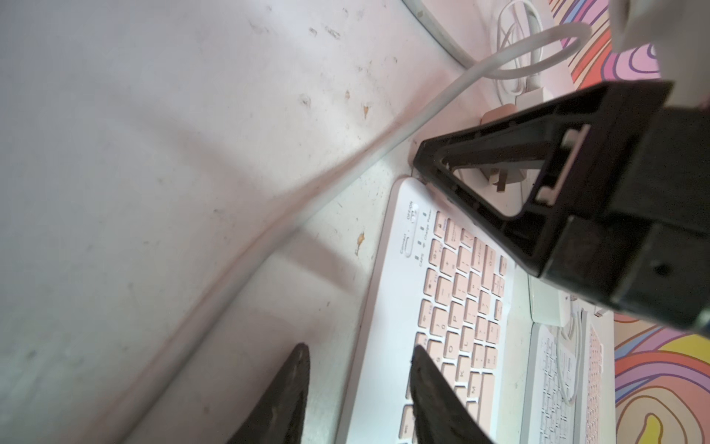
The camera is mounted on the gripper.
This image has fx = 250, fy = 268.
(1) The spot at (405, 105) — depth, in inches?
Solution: 5.7 inches
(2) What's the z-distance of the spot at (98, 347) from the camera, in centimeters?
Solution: 6.3 centimeters
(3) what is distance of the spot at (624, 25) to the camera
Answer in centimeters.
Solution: 11.0 centimeters
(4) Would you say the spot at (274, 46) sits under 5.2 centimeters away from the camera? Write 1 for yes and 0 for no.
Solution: 0
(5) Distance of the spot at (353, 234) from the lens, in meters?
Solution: 0.116 meters
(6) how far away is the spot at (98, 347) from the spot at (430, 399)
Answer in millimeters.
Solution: 88 millimeters
